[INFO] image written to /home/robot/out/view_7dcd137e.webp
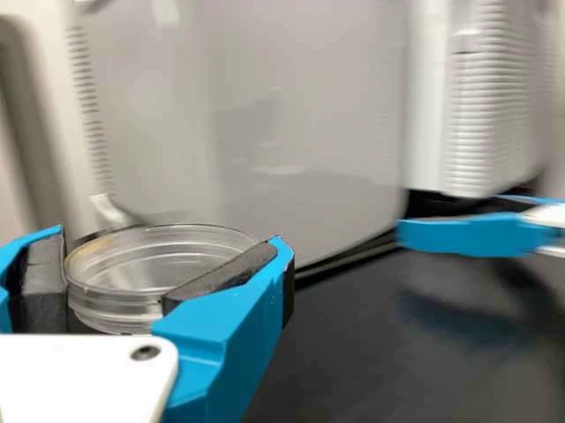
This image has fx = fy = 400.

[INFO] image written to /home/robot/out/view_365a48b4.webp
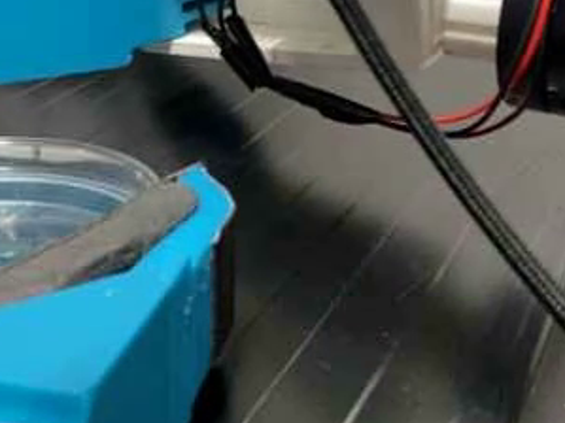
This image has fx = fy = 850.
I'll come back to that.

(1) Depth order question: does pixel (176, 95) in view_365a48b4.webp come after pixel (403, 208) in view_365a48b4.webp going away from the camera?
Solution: Yes.
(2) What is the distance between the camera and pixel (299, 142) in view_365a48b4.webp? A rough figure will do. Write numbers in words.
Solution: Two hundred seventy-nine millimetres.
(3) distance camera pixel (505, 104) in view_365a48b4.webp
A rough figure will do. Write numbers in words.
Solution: Two hundred nine millimetres.
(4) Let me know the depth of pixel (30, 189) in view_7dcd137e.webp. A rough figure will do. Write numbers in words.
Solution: Three hundred eleven millimetres.
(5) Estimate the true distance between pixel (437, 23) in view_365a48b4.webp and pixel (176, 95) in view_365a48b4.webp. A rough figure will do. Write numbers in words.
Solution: One hundred twenty-seven millimetres.
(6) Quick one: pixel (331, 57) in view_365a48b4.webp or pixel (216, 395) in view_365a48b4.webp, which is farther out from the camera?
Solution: Pixel (331, 57) in view_365a48b4.webp.
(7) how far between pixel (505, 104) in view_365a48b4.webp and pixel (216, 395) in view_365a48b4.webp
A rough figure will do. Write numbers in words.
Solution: Ninety-seven millimetres.
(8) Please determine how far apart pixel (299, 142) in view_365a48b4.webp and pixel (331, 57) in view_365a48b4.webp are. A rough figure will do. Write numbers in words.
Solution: Sixty-five millimetres.
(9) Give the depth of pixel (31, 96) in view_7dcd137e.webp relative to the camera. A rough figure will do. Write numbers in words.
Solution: Two hundred ninety-six millimetres.
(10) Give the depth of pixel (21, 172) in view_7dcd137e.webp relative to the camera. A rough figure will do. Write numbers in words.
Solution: Three hundred nine millimetres.
